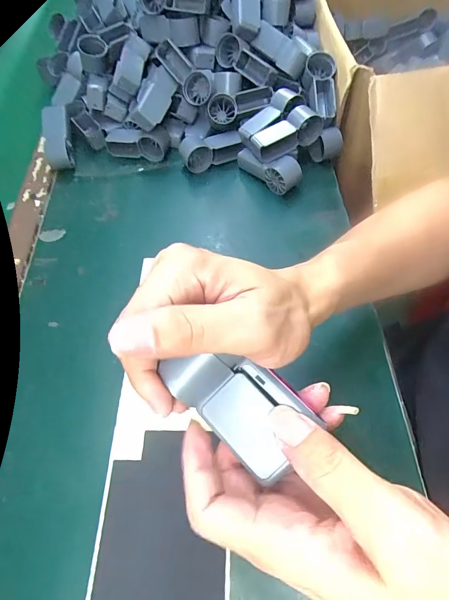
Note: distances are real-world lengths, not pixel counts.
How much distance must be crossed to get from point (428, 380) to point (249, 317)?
0.22m

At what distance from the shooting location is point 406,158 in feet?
1.45

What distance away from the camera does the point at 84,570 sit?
28.6 centimetres

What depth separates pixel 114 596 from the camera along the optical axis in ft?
0.89

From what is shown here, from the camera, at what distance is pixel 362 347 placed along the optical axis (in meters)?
0.37

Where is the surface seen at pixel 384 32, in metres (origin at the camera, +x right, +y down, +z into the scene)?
(0.345, -0.575, 0.774)

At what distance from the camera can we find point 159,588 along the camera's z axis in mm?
277

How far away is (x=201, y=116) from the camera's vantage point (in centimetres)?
52.5

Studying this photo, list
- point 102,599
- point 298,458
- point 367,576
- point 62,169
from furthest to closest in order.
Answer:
point 62,169, point 102,599, point 298,458, point 367,576

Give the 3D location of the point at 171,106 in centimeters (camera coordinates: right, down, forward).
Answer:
(-7.5, -27.5, 51.1)

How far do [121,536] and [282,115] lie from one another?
1.603 feet

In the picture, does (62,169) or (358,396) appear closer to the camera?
(358,396)

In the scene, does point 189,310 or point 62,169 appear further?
point 62,169

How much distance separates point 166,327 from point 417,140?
43.4cm

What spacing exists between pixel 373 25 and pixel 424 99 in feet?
1.65

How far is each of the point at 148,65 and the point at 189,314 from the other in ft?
1.77

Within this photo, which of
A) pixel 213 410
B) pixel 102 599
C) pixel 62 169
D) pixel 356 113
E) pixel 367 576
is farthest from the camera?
pixel 62 169

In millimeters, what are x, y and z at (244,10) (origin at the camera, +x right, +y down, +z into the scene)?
(29, -421, 522)

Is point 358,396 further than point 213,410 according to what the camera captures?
Yes

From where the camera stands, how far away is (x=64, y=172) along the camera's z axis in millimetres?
531

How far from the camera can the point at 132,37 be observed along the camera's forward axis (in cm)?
54.4

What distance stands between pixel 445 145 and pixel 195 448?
18.03 inches

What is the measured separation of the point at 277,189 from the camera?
46.8 centimetres
